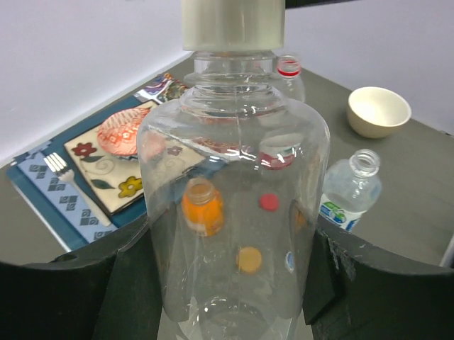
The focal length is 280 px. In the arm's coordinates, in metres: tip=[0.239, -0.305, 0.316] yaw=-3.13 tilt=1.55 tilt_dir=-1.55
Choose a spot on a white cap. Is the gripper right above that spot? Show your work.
White cap: at (216, 25)
Where the gripper would land: (232, 206)
Gap right in the picture ≈ -0.002 m
Gap up in the picture ≈ -0.002 m
Picture right, in the arm's axes = (cos(yaw), sin(yaw)) = (cos(-3.13), sin(-3.13)) = (-1.000, -0.012)
Picture up, in the arm's axes = (-sin(yaw), cos(yaw)) = (0.012, -1.000)
Move = gap right * picture right + gap up * picture up = -0.002 * (-1.000, -0.012) + (-0.002) * (0.012, -1.000) = (0.002, 0.002) m
Target = tip + move = (0.239, -0.305) + (0.002, 0.002) = (0.241, -0.303) m
Length of the move = sqrt(0.002^2 + 0.002^2) = 0.003 m
Lined up (within 0.02 m)? 0.003 < 0.02, so yes
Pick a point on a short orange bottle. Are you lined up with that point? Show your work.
Short orange bottle: at (202, 201)
Where the gripper would land: (232, 206)
Gap right in the picture ≈ -0.006 m
Gap up in the picture ≈ -0.038 m
Picture right, in the arm's axes = (cos(yaw), sin(yaw)) = (cos(-3.13), sin(-3.13)) = (-1.000, -0.012)
Picture up, in the arm's axes = (-sin(yaw), cos(yaw)) = (0.012, -1.000)
Move = gap right * picture right + gap up * picture up = -0.006 * (-1.000, -0.012) + (-0.038) * (0.012, -1.000) = (0.006, 0.038) m
Target = tip + move = (0.239, -0.305) + (0.006, 0.038) = (0.245, -0.267) m
Length of the move = sqrt(0.006^2 + 0.038^2) = 0.038 m
Lined up (within 0.02 m)? 0.038 >= 0.02, so no
